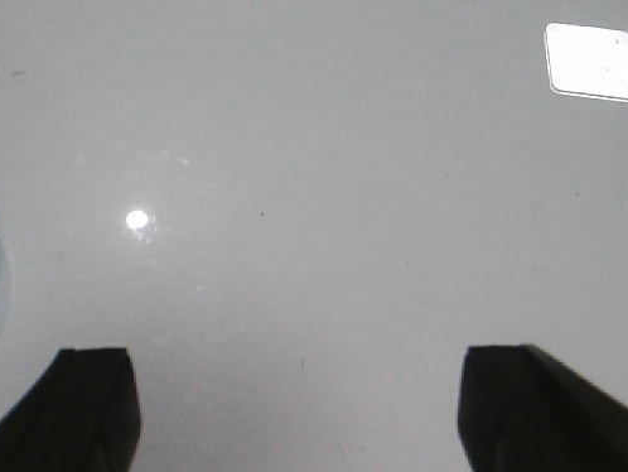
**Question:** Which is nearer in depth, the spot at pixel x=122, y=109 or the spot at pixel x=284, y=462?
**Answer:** the spot at pixel x=284, y=462

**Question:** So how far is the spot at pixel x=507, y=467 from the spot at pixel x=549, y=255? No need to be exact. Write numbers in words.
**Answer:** thirty-nine centimetres

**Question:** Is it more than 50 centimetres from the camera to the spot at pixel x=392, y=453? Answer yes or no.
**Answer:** no

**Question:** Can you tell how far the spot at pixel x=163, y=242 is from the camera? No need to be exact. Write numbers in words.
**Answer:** forty-three centimetres

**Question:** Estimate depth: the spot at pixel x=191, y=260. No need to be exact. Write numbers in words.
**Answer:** forty-two centimetres

